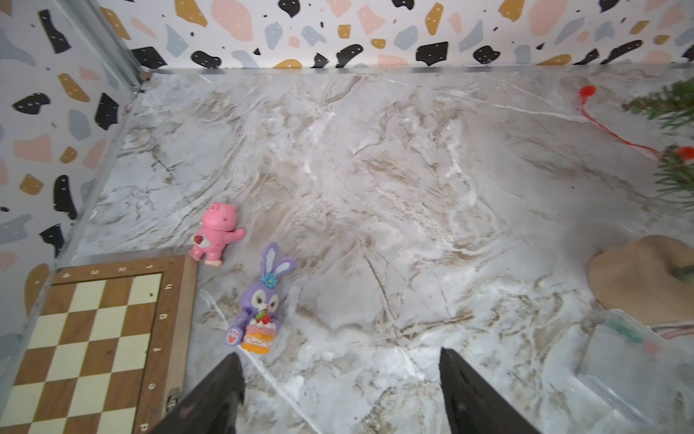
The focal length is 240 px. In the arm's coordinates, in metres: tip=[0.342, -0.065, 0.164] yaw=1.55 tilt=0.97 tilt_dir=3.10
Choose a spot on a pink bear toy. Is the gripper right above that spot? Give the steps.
Pink bear toy: pixel (216, 232)
Where the gripper would land: (338, 366)
Gap right in the image ~ -0.132 m
Gap up in the image ~ 0.118 m
Image right, in the arm's axes = (cos(yaw), sin(yaw)) = (cos(1.55), sin(1.55)) = (0.021, 1.000)
Image up, in the arm's axes = (-sin(yaw), cos(yaw)) = (-1.000, 0.021)
Move = gap right * image right + gap up * image up = -0.132 * (0.021, 1.000) + 0.118 * (-1.000, 0.021) = (-0.121, -0.130) m
New position = tip + move = (0.342, -0.065) + (-0.121, -0.130) = (0.221, -0.195) m
Distance to move = sqrt((-0.121)**2 + (-0.130)**2) = 0.178 m
Lined up (within 0.02 m)? 0.178 >= 0.02, so no
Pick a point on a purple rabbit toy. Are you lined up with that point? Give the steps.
Purple rabbit toy: pixel (258, 300)
Where the gripper would land: (338, 366)
Gap right in the image ~ -0.076 m
Gap up in the image ~ 0.051 m
Image right, in the arm's axes = (cos(yaw), sin(yaw)) = (cos(1.55), sin(1.55)) = (0.021, 1.000)
Image up, in the arm's axes = (-sin(yaw), cos(yaw)) = (-1.000, 0.021)
Move = gap right * image right + gap up * image up = -0.076 * (0.021, 1.000) + 0.051 * (-1.000, 0.021) = (-0.053, -0.075) m
New position = tip + move = (0.342, -0.065) + (-0.053, -0.075) = (0.289, -0.140) m
Distance to move = sqrt((-0.053)**2 + (-0.075)**2) = 0.092 m
Lined up (within 0.02 m)? 0.092 >= 0.02, so no
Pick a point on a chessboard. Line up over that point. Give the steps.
Chessboard: pixel (94, 338)
Where the gripper would land: (338, 366)
Gap right in the image ~ -0.212 m
Gap up in the image ~ 0.021 m
Image right, in the arm's axes = (cos(yaw), sin(yaw)) = (cos(1.55), sin(1.55)) = (0.021, 1.000)
Image up, in the arm's axes = (-sin(yaw), cos(yaw)) = (-1.000, 0.021)
Move = gap right * image right + gap up * image up = -0.212 * (0.021, 1.000) + 0.021 * (-1.000, 0.021) = (-0.025, -0.212) m
New position = tip + move = (0.342, -0.065) + (-0.025, -0.212) = (0.317, -0.277) m
Distance to move = sqrt((-0.025)**2 + (-0.212)**2) = 0.213 m
Lined up to begin with (within 0.02 m)? 0.213 >= 0.02, so no
